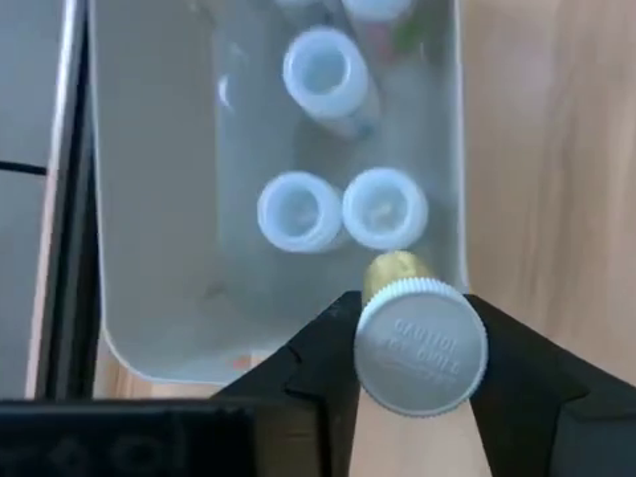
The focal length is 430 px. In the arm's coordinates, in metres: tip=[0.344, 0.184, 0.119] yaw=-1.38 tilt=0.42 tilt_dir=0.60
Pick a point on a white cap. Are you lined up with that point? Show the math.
White cap: pixel (422, 378)
Spot straight below the gripper: (416, 316)
Offset right in the image ~ 0.004 m
Offset up in the image ~ -0.007 m
Image right, in the arm's axes = (cos(yaw), sin(yaw)) = (cos(-1.38), sin(-1.38)) = (0.190, -0.982)
Image up, in the arm's axes = (-sin(yaw), cos(yaw)) = (0.982, 0.190)
Move = offset right * image right + offset up * image up = 0.004 * (0.190, -0.982) + (-0.007) * (0.982, 0.190) = (-0.006, -0.005) m
Goal = tip + move = (0.344, 0.184) + (-0.006, -0.005) = (0.338, 0.179) m
Length of the move = sqrt((-0.006)**2 + (-0.005)**2) = 0.008 m
Lined up (within 0.02 m)? 0.008 < 0.02, so yes
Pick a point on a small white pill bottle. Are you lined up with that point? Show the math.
Small white pill bottle: pixel (419, 347)
Spot straight below the gripper: (416, 316)
Offset right in the image ~ 0.004 m
Offset up in the image ~ -0.001 m
Image right, in the arm's axes = (cos(yaw), sin(yaw)) = (cos(-1.38), sin(-1.38)) = (0.190, -0.982)
Image up, in the arm's axes = (-sin(yaw), cos(yaw)) = (0.982, 0.190)
Move = offset right * image right + offset up * image up = 0.004 * (0.190, -0.982) + (-0.001) * (0.982, 0.190) = (0.000, -0.004) m
Goal = tip + move = (0.344, 0.184) + (0.000, -0.004) = (0.344, 0.180) m
Length of the move = sqrt(0.000**2 + (-0.004)**2) = 0.004 m
Lined up (within 0.02 m)? 0.004 < 0.02, so yes
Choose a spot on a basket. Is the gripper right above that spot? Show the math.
Basket: pixel (149, 199)
Spot straight below the gripper: (416, 316)
Offset right in the image ~ -0.120 m
Offset up in the image ~ 0.042 m
Image right, in the arm's axes = (cos(yaw), sin(yaw)) = (cos(-1.38), sin(-1.38)) = (0.190, -0.982)
Image up, in the arm's axes = (-sin(yaw), cos(yaw)) = (0.982, 0.190)
Move = offset right * image right + offset up * image up = -0.120 * (0.190, -0.982) + 0.042 * (0.982, 0.190) = (0.018, 0.126) m
Goal = tip + move = (0.344, 0.184) + (0.018, 0.126) = (0.362, 0.310) m
Length of the move = sqrt(0.018**2 + 0.126**2) = 0.127 m
Lined up (within 0.02 m)? 0.127 >= 0.02, so no
